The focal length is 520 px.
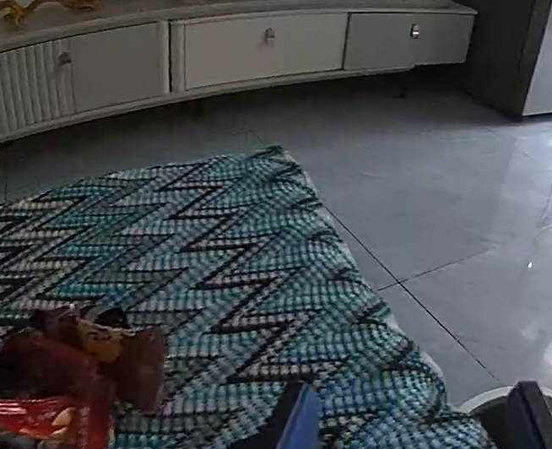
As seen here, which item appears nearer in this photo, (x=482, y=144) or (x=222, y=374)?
(x=222, y=374)

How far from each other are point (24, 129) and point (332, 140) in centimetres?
94.4

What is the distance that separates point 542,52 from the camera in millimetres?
1633

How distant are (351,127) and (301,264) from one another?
1.38 m

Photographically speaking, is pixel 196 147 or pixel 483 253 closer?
pixel 483 253

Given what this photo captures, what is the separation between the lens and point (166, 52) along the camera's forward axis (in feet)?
4.76

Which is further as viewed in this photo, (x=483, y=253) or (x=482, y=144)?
(x=482, y=144)

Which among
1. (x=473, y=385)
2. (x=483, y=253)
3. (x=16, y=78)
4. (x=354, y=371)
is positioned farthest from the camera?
(x=16, y=78)

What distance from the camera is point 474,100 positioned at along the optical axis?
1.96 m

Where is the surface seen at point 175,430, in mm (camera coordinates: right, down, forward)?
(-58, 107, 258)

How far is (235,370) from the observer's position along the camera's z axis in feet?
0.96

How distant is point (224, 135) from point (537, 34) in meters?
1.15

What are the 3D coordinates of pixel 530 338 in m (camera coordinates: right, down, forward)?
(0.500, 0.229, 0.924)

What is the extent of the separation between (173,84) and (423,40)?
93.3cm

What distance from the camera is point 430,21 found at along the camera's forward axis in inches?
69.22

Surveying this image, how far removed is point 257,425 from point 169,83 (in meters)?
1.40

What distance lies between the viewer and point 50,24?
1288mm

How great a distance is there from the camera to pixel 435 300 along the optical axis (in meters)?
1.02

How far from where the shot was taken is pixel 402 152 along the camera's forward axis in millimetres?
1554

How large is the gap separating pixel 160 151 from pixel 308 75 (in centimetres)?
56.2

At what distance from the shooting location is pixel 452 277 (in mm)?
1082

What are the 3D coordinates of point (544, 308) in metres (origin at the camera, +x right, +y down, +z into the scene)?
(0.571, 0.180, 0.995)

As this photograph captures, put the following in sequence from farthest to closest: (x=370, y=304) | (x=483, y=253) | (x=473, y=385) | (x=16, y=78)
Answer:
(x=16, y=78) > (x=483, y=253) > (x=473, y=385) > (x=370, y=304)
